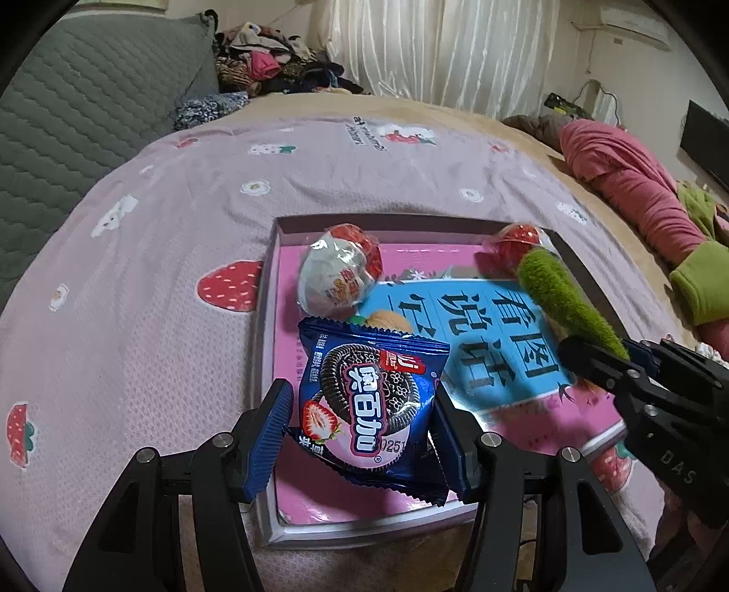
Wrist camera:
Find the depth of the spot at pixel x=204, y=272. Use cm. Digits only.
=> 20.9
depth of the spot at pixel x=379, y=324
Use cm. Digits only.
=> 16.0
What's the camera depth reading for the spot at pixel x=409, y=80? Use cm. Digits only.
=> 164.9
